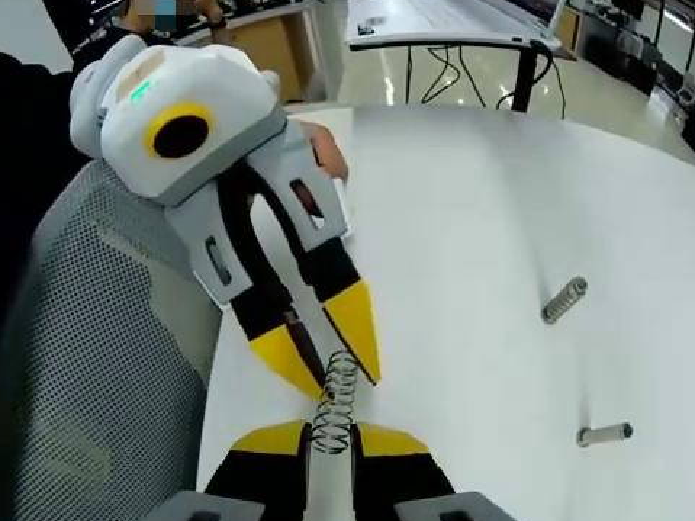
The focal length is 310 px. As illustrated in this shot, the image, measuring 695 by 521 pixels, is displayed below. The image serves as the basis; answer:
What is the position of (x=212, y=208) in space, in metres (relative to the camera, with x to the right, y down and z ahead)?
(-0.063, -0.026, 0.135)

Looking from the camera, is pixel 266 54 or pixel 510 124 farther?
pixel 266 54

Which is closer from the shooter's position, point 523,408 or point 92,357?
point 92,357

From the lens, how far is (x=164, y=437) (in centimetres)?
19.3

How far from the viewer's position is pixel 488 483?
0.520ft

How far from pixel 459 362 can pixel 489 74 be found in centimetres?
288.2

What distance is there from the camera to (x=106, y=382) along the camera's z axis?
16.2 cm

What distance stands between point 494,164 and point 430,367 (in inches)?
10.02

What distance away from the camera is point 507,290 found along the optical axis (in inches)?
9.45

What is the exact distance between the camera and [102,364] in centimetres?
16.3

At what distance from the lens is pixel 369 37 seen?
0.908ft

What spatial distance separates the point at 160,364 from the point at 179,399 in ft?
0.120

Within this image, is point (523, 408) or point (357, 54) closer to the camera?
point (523, 408)

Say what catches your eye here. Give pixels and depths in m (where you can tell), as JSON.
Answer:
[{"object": "bare pin", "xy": [605, 436]}, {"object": "sprung pin", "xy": [565, 301], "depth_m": 0.190}]

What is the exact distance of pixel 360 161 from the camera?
1.149 feet

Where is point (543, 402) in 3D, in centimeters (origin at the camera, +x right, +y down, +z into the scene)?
(15.5, 10.4, 18.4)

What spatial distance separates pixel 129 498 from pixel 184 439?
81 mm

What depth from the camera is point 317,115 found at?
42.9 centimetres
